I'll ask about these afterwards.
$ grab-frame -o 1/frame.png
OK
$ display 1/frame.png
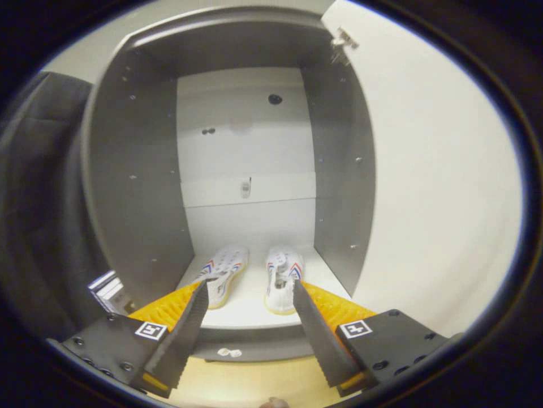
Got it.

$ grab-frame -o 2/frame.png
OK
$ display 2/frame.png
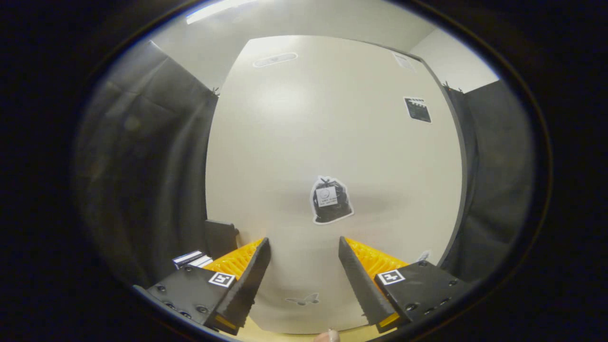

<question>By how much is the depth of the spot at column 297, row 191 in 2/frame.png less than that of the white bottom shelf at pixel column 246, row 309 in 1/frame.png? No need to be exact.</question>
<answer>105 millimetres</answer>
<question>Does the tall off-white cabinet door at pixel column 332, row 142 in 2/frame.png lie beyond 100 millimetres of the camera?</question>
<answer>yes</answer>
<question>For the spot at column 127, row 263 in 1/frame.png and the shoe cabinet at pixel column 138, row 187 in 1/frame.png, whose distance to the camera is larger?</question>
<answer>the shoe cabinet at pixel column 138, row 187 in 1/frame.png</answer>
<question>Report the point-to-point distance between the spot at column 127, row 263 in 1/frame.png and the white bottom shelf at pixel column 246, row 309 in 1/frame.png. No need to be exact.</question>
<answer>about 203 millimetres</answer>
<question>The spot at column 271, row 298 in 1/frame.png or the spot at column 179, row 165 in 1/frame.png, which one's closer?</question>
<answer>the spot at column 271, row 298 in 1/frame.png</answer>
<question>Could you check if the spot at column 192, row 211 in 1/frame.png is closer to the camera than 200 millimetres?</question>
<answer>no</answer>
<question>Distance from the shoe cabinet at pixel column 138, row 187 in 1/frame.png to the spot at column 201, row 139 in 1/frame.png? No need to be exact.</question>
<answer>about 231 millimetres</answer>
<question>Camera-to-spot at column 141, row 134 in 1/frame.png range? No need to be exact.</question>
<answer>about 246 millimetres</answer>
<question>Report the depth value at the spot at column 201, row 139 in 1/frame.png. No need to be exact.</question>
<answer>about 415 millimetres</answer>
